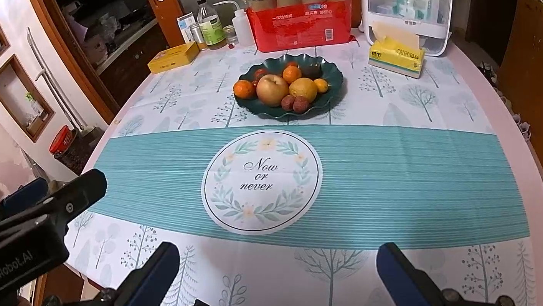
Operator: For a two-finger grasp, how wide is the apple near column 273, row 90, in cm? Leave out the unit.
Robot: 6.2
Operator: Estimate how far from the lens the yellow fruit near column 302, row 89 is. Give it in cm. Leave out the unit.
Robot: 42.4
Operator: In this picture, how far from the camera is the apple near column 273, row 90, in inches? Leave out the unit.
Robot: 16.8
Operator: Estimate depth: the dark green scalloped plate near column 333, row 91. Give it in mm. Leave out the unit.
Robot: 446
